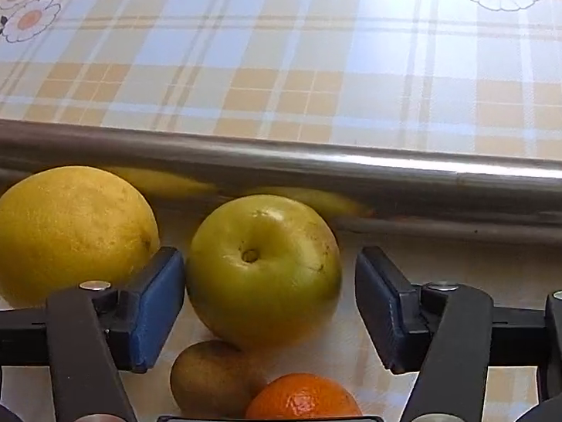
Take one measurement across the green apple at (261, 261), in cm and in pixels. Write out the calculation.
Actual size ≈ 4.3 cm
Opposite edges: (255, 195), (271, 347)
Size in the image = √((271 − 255)² + (347 − 195)²) = 153 px
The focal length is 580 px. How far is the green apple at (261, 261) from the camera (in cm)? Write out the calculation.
Distance = focal length × actual size ÷ size in the image = 580 × 4.3 ÷ 153 = 16.3 cm
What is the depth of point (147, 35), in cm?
29.2
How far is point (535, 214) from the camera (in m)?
0.163
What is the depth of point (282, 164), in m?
0.187
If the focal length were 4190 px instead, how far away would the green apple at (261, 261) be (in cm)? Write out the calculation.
Distance = focal length × actual size ÷ size in the image = 4190 × 4.3 ÷ 153 = 117.8 cm
